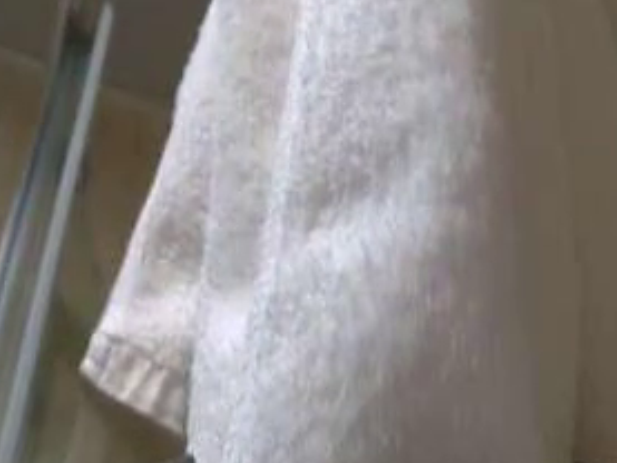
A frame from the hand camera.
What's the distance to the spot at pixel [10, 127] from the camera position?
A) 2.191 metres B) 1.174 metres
B
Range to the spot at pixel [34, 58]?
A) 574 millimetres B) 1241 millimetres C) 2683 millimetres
B
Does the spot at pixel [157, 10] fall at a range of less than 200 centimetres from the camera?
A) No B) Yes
B
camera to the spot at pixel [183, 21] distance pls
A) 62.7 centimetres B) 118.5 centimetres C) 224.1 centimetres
B
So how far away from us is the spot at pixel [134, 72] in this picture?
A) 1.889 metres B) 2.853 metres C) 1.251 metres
C
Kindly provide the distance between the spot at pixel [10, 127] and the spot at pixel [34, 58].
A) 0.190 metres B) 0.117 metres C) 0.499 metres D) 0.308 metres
B
